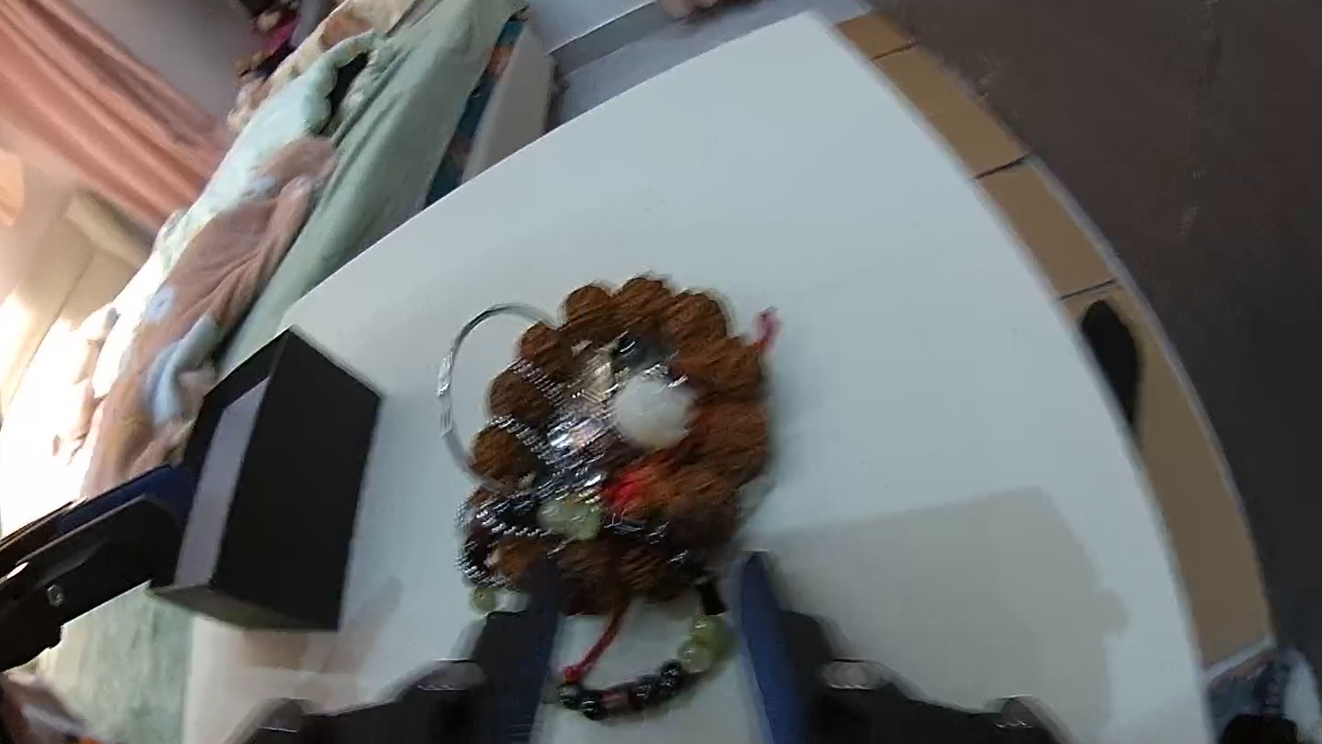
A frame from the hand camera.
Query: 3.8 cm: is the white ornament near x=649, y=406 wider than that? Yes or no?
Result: No.
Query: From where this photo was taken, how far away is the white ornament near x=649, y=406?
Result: 12.8 cm.
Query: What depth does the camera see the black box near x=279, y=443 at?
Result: 19.0 cm.
